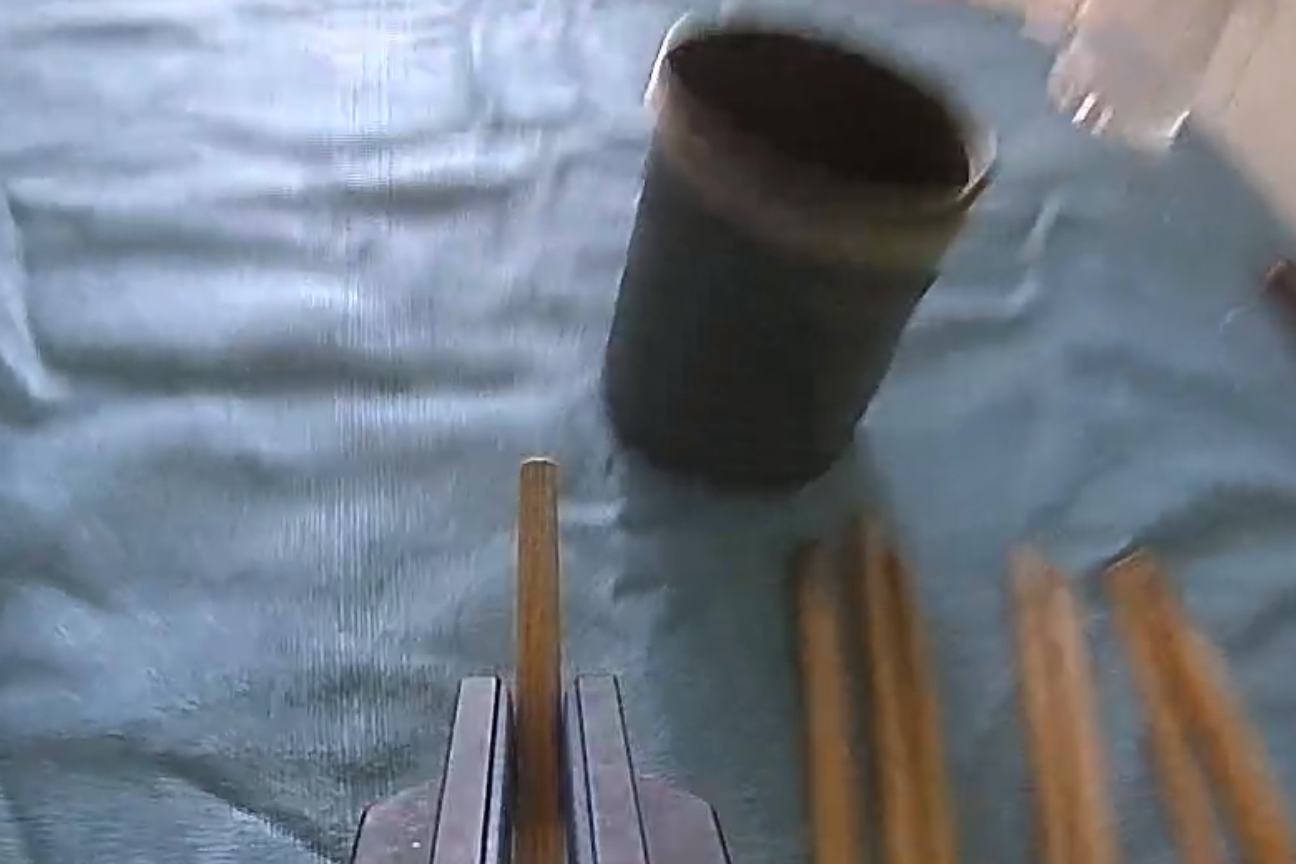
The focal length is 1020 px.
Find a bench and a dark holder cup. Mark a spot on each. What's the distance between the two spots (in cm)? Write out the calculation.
Bench: at (148, 364), depth ≈ 28.1 cm
Dark holder cup: at (781, 266), depth ≈ 21.5 cm
Difference in the image plane ≈ 16.6 cm
Depth difference = 28.1 - 21.5 = 6.6 cm
Total distance = √(difference in the image plane² + depth difference²) = √(16.6² + 6.6²) = 17.9 cm
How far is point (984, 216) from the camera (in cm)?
37.9
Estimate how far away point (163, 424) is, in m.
0.268
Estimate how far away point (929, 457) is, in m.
0.292
